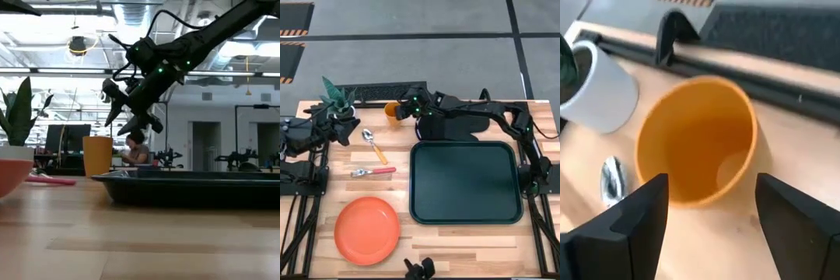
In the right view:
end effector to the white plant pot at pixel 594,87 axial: 18.9 centimetres.
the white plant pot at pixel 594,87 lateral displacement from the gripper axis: 11.8 centimetres left.
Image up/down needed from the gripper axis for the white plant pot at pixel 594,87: Up.
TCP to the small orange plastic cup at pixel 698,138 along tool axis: 9.4 centimetres.
